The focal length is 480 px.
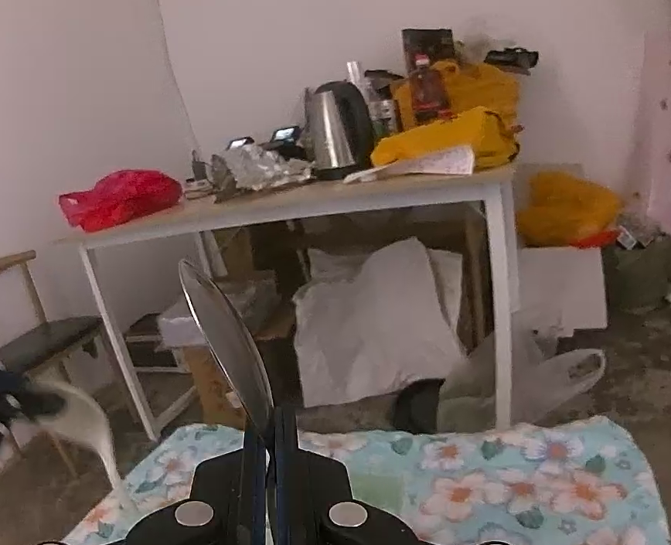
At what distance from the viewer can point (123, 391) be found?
172.6 centimetres

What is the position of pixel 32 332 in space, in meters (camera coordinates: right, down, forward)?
(-1.069, 0.200, 1.427)

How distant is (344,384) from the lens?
4.765 ft

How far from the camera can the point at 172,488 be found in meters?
0.458

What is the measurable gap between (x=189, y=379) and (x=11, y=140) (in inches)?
47.22

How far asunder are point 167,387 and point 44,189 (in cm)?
94.2

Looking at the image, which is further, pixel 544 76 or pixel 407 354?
pixel 544 76

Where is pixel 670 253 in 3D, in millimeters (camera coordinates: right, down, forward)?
(1290, -97, 1488)

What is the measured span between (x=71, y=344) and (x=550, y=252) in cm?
161.3

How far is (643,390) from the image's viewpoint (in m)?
1.175

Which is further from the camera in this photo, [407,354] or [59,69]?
[59,69]

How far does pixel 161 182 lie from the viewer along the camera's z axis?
123.7cm

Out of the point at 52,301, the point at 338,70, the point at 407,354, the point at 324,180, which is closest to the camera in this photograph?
the point at 324,180

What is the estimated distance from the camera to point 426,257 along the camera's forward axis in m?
1.445

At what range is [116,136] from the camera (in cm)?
198.0

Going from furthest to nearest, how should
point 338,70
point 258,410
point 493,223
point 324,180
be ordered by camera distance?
point 338,70
point 324,180
point 493,223
point 258,410

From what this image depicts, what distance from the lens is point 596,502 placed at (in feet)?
1.111

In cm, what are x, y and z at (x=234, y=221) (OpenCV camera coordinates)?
(-21.1, -10.9, 98.5)

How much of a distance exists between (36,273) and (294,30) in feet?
5.124

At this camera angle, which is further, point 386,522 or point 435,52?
point 435,52

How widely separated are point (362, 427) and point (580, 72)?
5.343ft

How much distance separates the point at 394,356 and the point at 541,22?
1480 millimetres

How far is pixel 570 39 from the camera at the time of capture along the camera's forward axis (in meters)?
1.626
